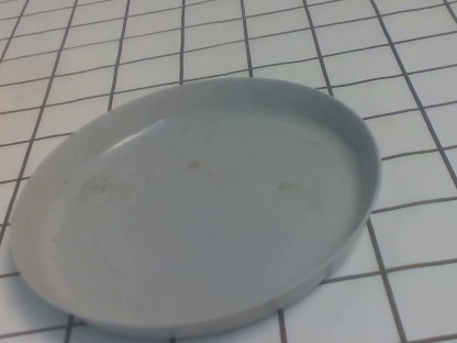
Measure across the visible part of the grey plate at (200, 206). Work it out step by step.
Real size ≈ 19.4 cm
Edges: (12, 245), (380, 172)
Size in pixels = √((380 - 12)² + (245 - 172)²) = 375 px
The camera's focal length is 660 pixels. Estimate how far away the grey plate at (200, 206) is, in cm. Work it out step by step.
Depth = focal length × real size / size in pixels = 660 × 19.4 / 375 = 34.1 cm
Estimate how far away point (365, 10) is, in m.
0.523
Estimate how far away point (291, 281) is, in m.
0.314
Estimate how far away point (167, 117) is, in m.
0.438
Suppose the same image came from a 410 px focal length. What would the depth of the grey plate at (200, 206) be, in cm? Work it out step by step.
Depth = focal length × real size / size in pixels = 410 × 19.4 / 375 = 21.2 cm
